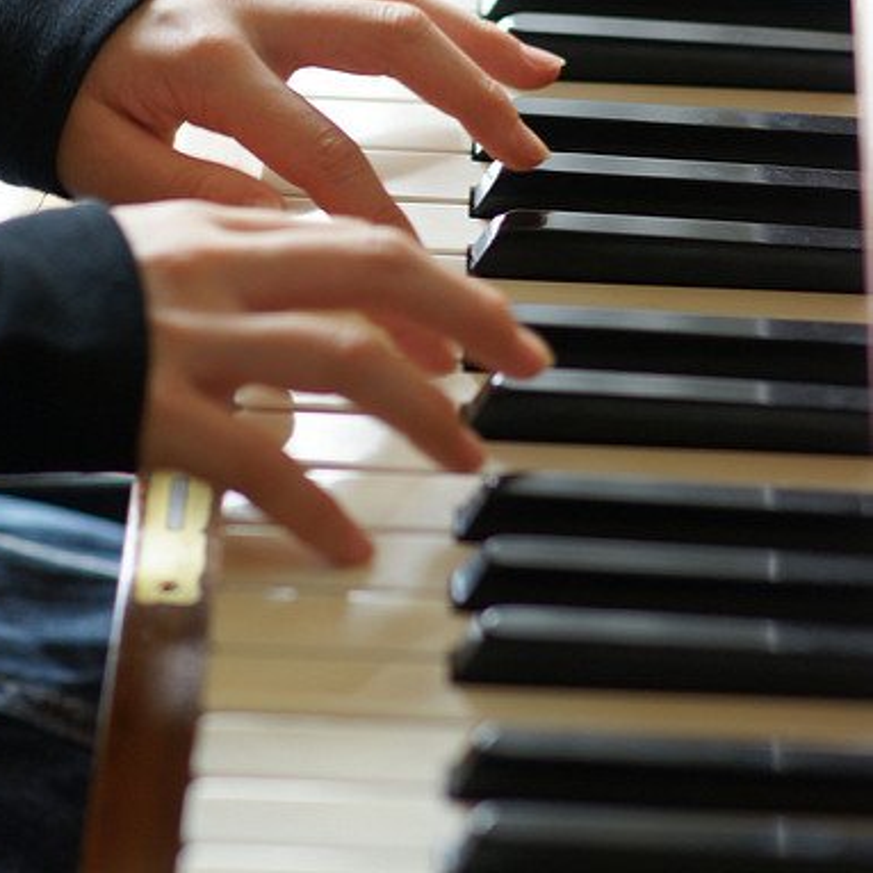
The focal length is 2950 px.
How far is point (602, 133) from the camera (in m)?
0.69
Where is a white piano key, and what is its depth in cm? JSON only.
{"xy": [315, 814], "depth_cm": 56.5}
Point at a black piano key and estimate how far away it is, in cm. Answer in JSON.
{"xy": [664, 251], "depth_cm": 66.2}
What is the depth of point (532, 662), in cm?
58.2
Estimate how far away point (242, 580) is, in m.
0.61
